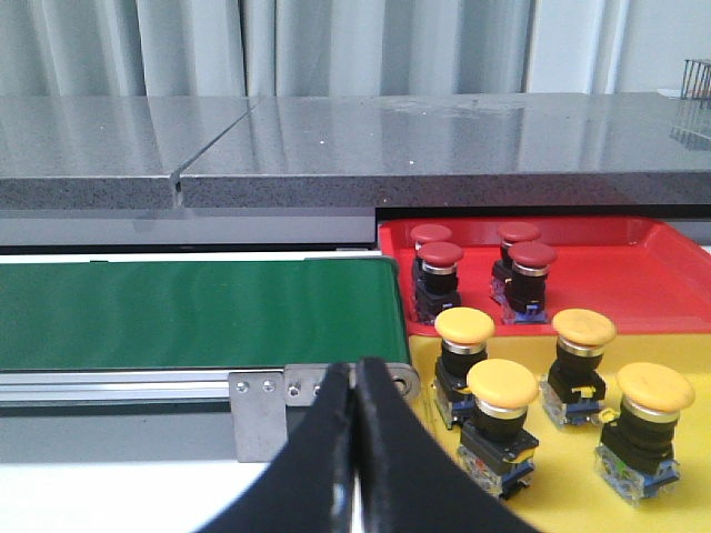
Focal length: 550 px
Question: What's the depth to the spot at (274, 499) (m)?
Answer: Its depth is about 0.067 metres.

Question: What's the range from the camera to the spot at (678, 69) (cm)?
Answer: 115.7 centimetres, roughly.

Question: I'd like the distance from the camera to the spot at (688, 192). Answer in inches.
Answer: The camera is 24.1 inches from the spot at (688, 192).

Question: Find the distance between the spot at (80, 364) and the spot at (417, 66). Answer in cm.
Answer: It's about 106.1 centimetres.

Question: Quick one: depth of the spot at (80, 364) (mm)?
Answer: About 331 millimetres.

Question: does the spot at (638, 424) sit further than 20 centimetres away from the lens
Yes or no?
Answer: Yes

